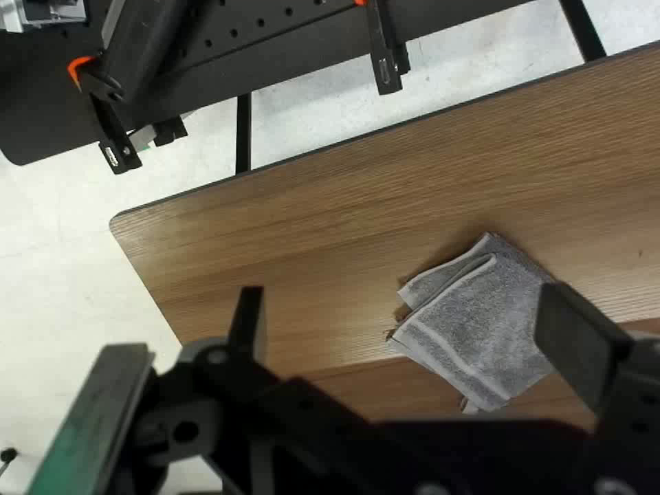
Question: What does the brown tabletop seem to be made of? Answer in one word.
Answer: Wood

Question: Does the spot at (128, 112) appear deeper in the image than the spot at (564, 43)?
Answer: no

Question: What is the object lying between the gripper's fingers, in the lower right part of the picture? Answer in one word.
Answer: Towel

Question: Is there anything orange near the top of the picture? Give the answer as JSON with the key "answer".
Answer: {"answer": "yes"}

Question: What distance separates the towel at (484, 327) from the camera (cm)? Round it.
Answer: 58 cm

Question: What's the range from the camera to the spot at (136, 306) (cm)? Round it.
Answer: 171 cm

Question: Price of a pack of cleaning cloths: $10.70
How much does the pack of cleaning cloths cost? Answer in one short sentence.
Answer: The pack of cleaning cloths costs $10.70.

